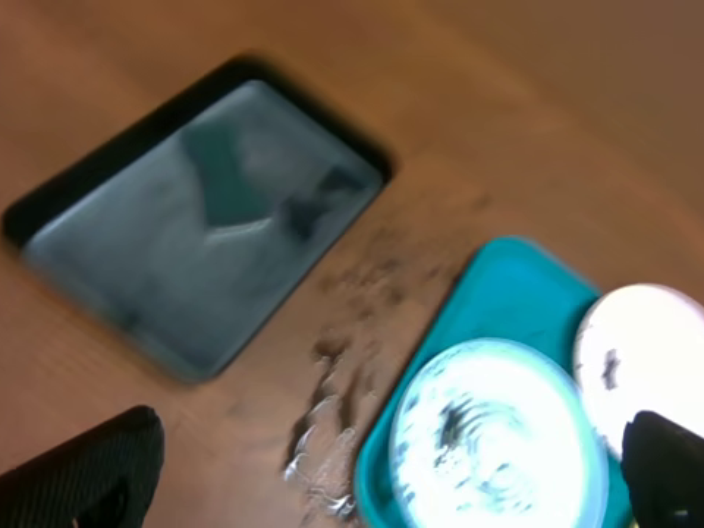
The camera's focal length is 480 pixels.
the teal plate at x=519, y=299 ahead of fingertips along the gripper's axis (millimetres) = 333
the teal plate at x=519, y=299 lateral offset from jaws (millimetres; use signs: + is right) = 124
